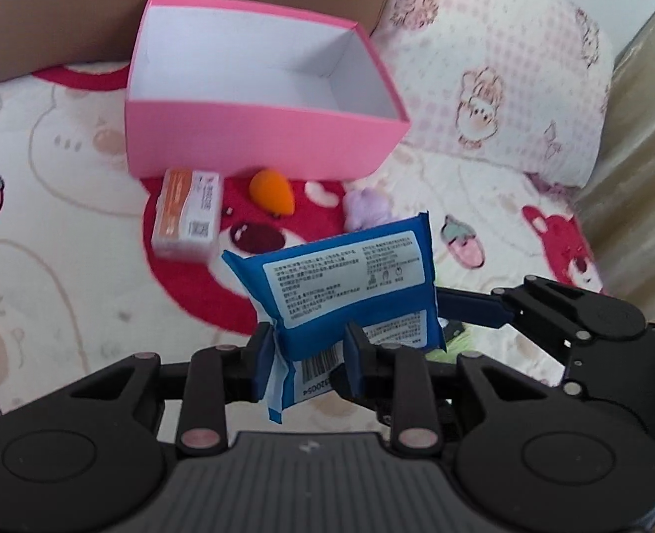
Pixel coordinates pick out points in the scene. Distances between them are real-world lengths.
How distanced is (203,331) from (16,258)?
7.62 inches

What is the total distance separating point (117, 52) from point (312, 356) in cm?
47.3

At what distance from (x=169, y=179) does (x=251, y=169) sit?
9.0 centimetres

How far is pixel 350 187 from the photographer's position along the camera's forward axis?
0.45 meters

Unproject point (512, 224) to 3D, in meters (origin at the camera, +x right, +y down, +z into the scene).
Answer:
(0.300, -0.064, 0.544)

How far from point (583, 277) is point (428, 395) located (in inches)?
25.99

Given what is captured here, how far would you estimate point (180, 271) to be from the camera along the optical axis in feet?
1.05

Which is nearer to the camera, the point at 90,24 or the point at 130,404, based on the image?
the point at 130,404

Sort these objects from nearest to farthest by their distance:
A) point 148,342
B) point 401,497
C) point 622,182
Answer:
point 401,497
point 148,342
point 622,182

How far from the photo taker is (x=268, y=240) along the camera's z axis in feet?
1.21

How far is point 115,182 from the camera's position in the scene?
32.6 centimetres

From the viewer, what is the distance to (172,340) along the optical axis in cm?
28.6

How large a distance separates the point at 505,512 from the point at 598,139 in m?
0.94

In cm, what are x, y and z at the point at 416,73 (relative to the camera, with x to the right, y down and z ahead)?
(13.1, -27.4, 47.1)

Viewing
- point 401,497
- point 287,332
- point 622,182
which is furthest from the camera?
point 622,182

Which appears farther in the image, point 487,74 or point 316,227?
point 487,74

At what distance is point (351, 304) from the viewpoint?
144 mm

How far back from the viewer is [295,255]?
0.442 ft

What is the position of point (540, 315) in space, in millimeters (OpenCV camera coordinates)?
(119, 28, 182)

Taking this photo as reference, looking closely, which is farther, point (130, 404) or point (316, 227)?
point (316, 227)

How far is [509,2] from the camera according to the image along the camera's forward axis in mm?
442

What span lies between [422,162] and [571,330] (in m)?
0.41

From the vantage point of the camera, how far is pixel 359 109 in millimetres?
453
